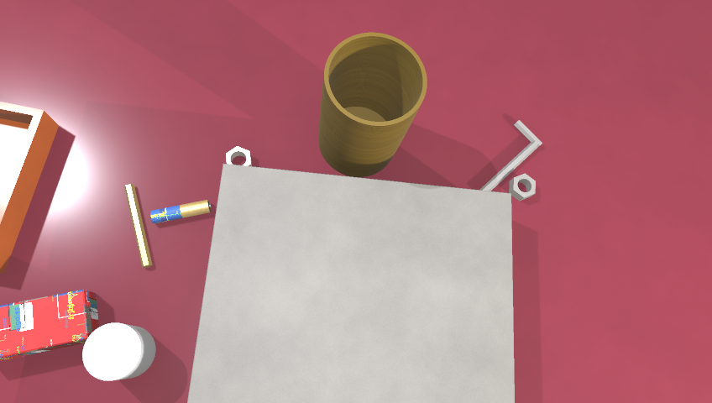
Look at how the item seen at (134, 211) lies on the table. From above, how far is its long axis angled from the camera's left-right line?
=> 72°
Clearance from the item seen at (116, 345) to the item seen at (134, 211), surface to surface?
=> 43 mm
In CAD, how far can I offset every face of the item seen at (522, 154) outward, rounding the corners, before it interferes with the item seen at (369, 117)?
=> 79 mm
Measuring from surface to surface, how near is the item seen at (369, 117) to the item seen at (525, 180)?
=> 103 mm
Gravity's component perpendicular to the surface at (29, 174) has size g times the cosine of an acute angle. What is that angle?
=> 90°
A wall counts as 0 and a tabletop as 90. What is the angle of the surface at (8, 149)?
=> 90°
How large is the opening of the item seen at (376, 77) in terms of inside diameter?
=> 64 mm
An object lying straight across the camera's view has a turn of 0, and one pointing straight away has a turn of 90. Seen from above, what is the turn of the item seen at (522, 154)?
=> 42°
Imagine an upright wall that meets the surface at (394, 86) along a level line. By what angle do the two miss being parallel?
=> 1°
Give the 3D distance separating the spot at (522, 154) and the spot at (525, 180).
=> 24 mm
